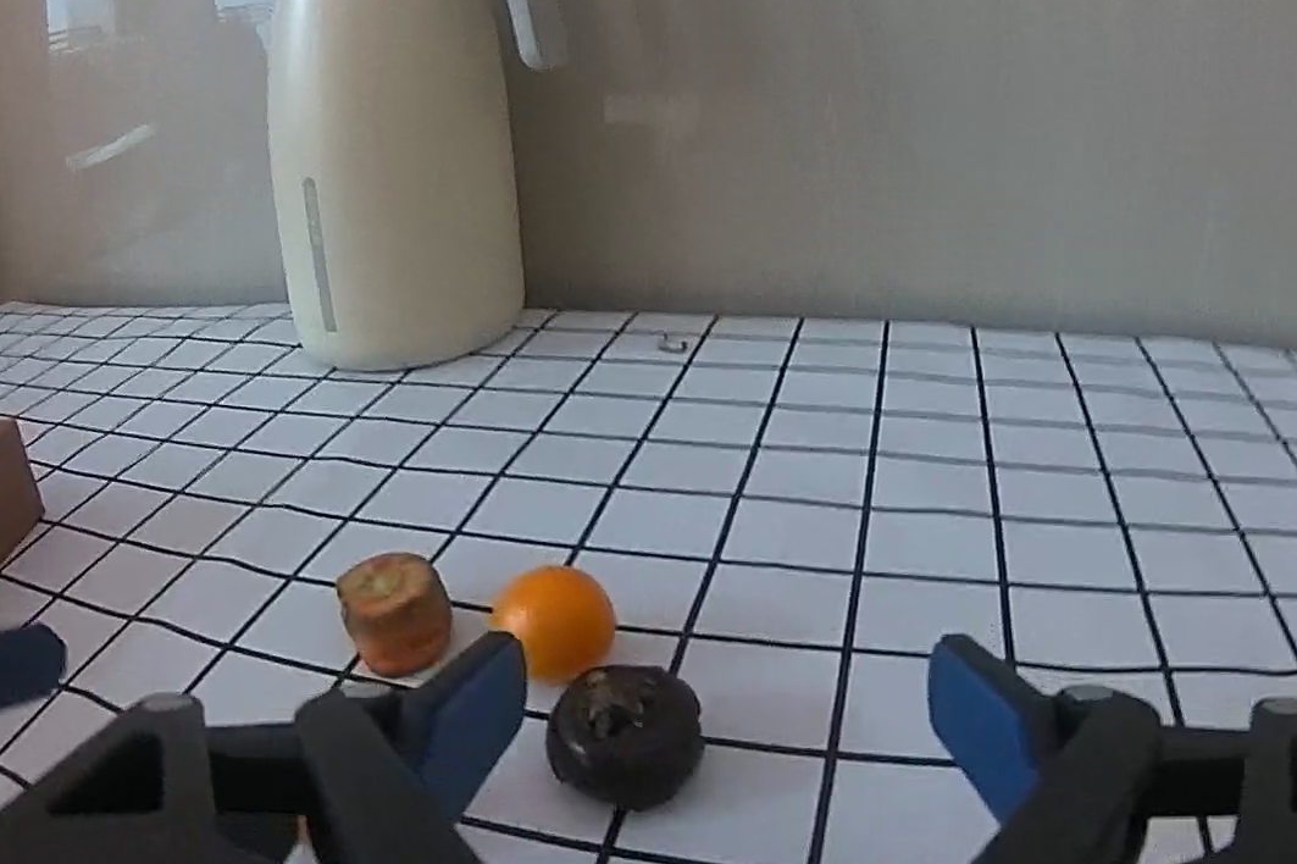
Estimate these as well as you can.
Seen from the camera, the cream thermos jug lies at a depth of 16 inches.
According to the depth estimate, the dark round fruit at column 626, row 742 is 8 inches from the camera.
